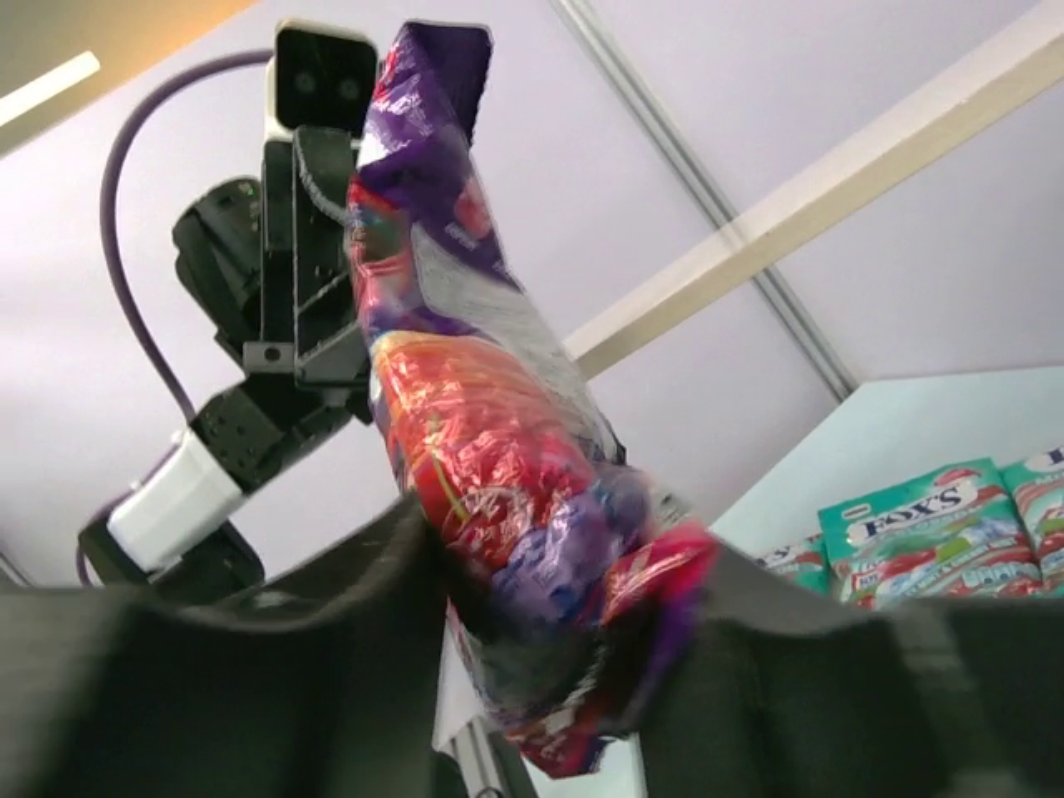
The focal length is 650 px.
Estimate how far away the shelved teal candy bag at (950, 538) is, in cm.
43.8
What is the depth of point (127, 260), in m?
0.806
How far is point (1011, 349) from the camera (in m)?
0.722
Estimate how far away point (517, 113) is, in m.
0.914
